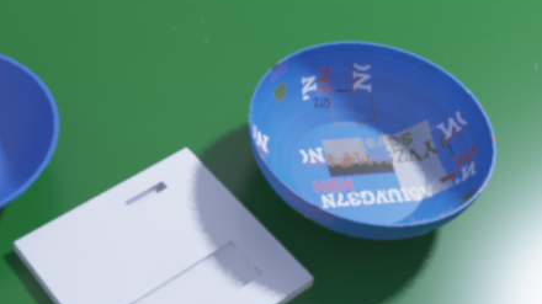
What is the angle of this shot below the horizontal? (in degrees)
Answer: 49 degrees.
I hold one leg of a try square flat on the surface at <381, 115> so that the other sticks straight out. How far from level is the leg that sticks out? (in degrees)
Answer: 54 degrees.
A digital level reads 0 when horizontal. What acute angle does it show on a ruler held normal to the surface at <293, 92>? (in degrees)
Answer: 38 degrees.
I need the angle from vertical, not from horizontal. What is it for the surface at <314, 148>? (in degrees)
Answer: 90 degrees.
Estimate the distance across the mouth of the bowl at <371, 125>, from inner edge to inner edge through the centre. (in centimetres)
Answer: 17.9 centimetres.
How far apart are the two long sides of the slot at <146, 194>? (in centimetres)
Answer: 0.8 centimetres.
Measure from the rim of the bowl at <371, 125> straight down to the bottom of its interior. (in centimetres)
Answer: 5.4 centimetres.
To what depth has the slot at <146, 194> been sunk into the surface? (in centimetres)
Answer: 0.7 centimetres.
